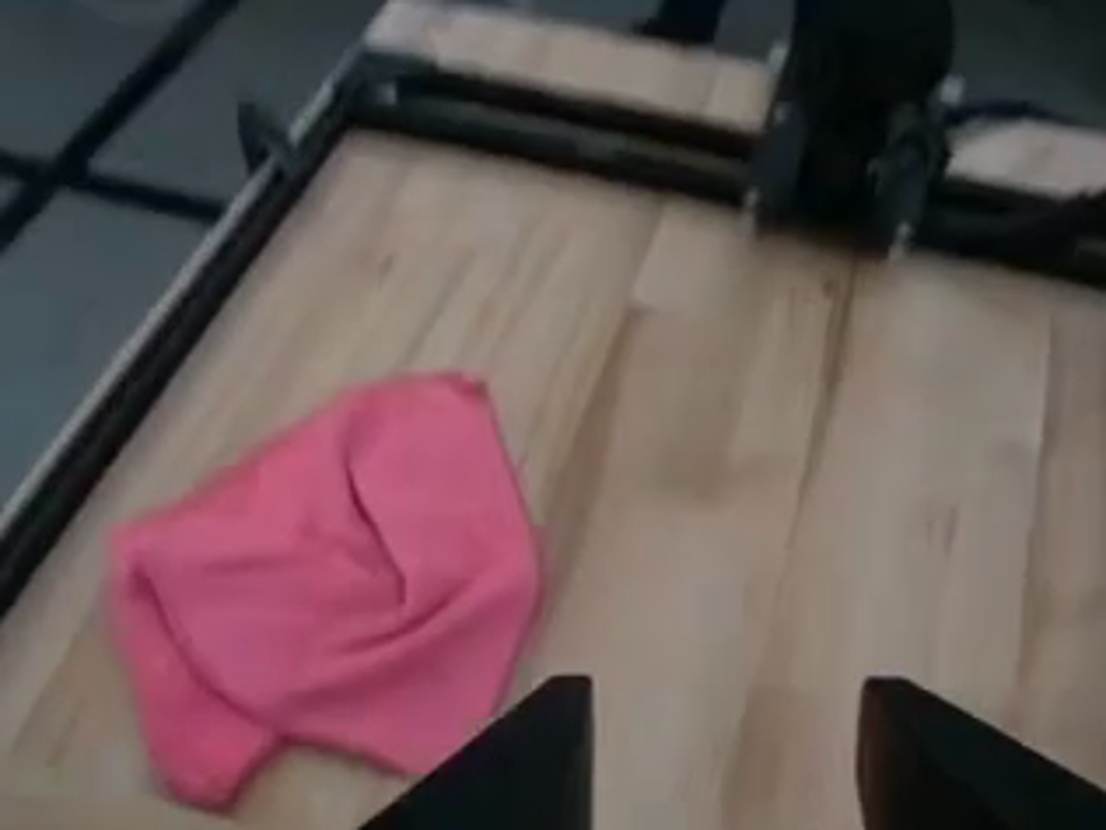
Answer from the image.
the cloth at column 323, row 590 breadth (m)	0.220
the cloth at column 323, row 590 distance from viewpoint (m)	0.592
